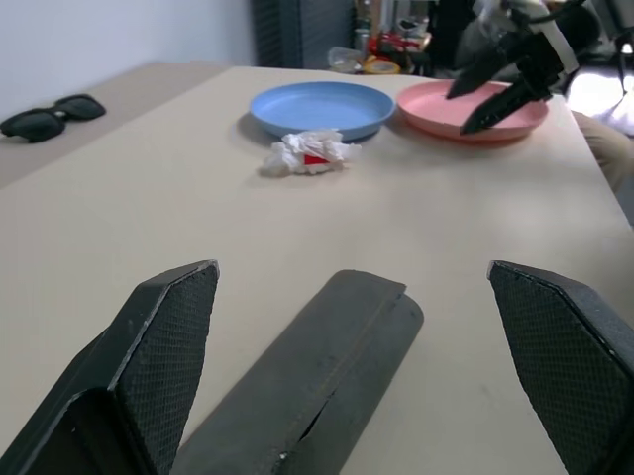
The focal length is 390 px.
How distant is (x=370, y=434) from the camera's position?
0.189 m

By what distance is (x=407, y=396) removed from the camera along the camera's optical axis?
0.206m

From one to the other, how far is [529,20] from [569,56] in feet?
0.165

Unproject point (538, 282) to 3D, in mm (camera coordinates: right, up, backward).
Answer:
(46, -9, -80)

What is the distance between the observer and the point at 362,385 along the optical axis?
0.601 feet

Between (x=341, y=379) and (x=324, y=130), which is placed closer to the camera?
(x=341, y=379)

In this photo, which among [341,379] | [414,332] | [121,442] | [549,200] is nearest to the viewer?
[121,442]

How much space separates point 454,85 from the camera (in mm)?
420

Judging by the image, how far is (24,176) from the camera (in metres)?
0.425

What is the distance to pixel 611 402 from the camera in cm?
6.0

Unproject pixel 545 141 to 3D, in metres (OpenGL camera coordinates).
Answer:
(0.274, 0.119, -0.461)

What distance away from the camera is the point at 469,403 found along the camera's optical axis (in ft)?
0.658

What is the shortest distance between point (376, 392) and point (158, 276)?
141 mm

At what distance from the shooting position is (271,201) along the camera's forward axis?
36.9cm

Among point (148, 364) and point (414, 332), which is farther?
point (414, 332)

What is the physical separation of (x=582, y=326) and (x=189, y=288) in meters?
0.076

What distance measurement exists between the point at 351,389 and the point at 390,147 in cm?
33.8
